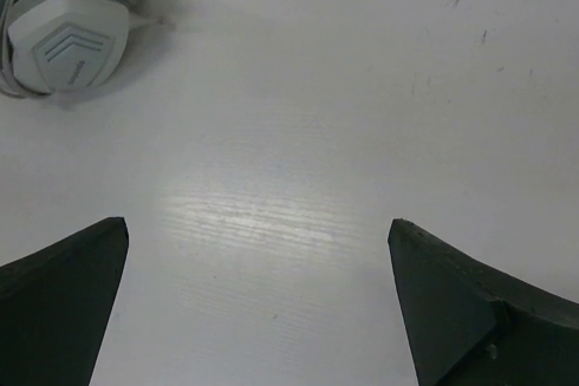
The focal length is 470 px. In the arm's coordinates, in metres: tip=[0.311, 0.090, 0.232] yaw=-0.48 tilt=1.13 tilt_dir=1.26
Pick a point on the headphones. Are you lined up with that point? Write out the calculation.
Headphones: at (63, 44)
Where the gripper would land if lowered straight down: (364, 257)
Error right in the picture ≈ -0.225 m
Error up in the picture ≈ 0.173 m
Picture right, in the arm's axes = (cos(yaw), sin(yaw)) = (cos(-0.48), sin(-0.48)) = (0.887, -0.462)
Picture up, in the arm's axes = (-sin(yaw), cos(yaw)) = (0.462, 0.887)
Move = error right * picture right + error up * picture up = -0.225 * (0.887, -0.462) + 0.173 * (0.462, 0.887) = (-0.120, 0.257) m
Goal = tip + move = (0.311, 0.090) + (-0.120, 0.257) = (0.191, 0.347) m
Distance to move = sqrt((-0.120)^2 + 0.257^2) = 0.284 m
Lined up (within 0.02 m)? 0.284 >= 0.02, so no
